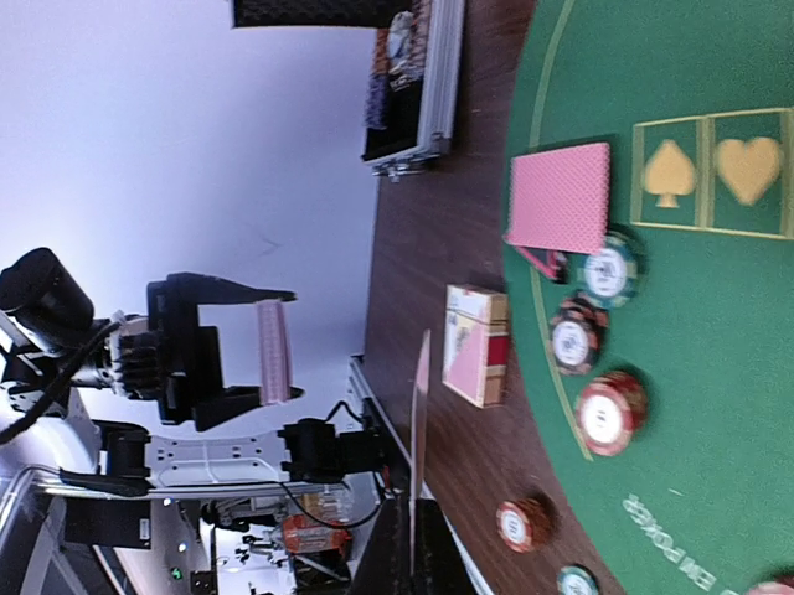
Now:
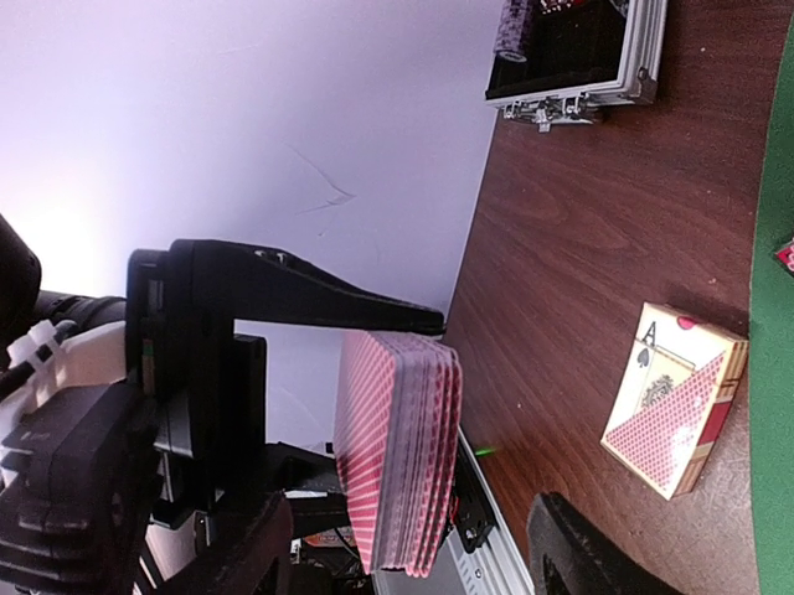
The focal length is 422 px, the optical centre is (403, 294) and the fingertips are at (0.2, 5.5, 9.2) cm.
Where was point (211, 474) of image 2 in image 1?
[195, 392]
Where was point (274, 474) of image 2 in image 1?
[228, 393]
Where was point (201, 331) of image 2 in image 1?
[183, 313]
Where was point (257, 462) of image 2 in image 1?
[219, 393]
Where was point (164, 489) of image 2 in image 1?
[170, 400]
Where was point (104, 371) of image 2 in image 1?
[142, 330]
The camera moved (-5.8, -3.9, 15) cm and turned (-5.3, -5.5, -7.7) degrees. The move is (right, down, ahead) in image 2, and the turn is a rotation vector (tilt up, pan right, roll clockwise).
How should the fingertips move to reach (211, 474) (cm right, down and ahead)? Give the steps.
Match in image 1: (195, 392)
Lens distortion: too large to triangulate
Depth by eye ≈ 13.6 cm
Right of the camera ≈ -7.1 cm
Down from the camera ≈ 6.7 cm
From the fingertips = (right, down, depth) − fingertips = (-7.1, 6.7, 13.6) − (0.2, 5.5, 9.2) = (-7.3, 1.2, 4.4) cm
Between the fingers? no
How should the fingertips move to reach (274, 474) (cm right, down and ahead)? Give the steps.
Match in image 1: (228, 393)
Lens distortion: large, but it has little effect on this depth
Without the rotation = (228, 393) rotated by (5.3, 5.5, 7.7) degrees = (267, 330)
Shift in y = 330 − 474 = -144 px
Pixels from centre = 330 − 294 = 36 px
Depth = (focal length × move down − pixels from centre × move ahead) / shift = (422 × (-3.9) − 36 × 15) / (-144) = (-1645.8 − 540) / (-144) = -2185.8 / (-144) = 15.2 cm
Right of the camera ≈ -5.1 cm
Down from the camera ≈ 7.1 cm
From the fingertips = (right, down, depth) − fingertips = (-5.1, 7.1, 15.2) − (0.2, 5.5, 9.2) = (-5.3, 1.6, 6.0) cm
Between the fingers? no
